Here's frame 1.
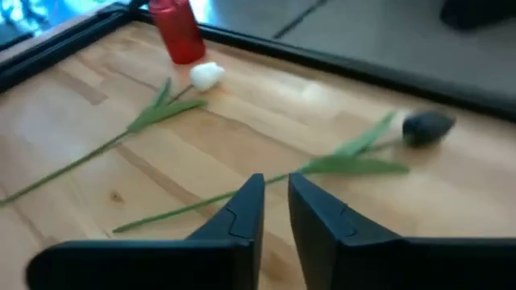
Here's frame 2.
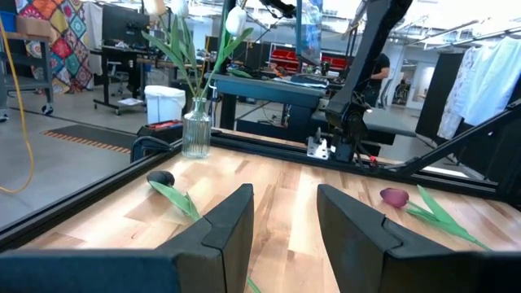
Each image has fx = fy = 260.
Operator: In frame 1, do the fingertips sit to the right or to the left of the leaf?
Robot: left
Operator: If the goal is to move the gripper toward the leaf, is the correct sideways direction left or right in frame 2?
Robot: right
